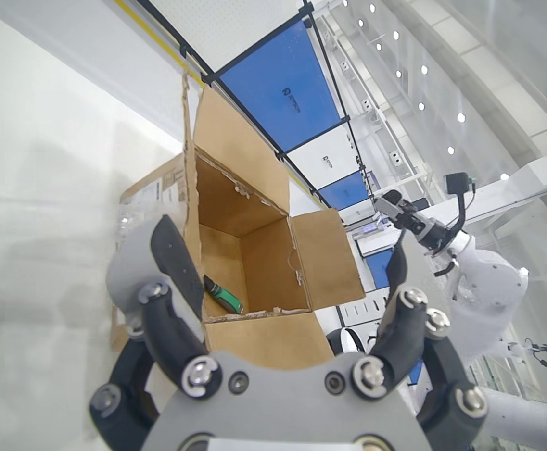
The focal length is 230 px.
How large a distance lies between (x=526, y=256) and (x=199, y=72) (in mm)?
6949

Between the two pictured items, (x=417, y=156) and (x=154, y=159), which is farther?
(x=417, y=156)

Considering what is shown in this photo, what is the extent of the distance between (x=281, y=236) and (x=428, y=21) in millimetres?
6697

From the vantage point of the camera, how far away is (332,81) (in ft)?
7.938

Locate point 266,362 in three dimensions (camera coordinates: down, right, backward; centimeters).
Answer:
(17.0, -0.9, -28.4)

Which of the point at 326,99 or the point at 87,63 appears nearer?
the point at 87,63

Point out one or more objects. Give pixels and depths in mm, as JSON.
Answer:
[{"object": "green handle", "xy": [226, 298], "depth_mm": 467}]

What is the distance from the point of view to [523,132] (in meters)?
3.673

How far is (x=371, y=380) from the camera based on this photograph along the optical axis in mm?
56

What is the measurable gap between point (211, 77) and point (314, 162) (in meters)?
1.913

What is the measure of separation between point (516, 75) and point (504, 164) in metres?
1.738

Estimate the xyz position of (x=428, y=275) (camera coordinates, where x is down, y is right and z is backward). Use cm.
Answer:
(2.1, 6.6, -9.3)

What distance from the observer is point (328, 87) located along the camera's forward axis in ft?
8.079

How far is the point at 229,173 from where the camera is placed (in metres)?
0.392

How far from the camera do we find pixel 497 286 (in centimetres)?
33.8

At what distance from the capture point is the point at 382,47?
226.01 inches

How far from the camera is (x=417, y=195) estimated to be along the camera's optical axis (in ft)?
19.202
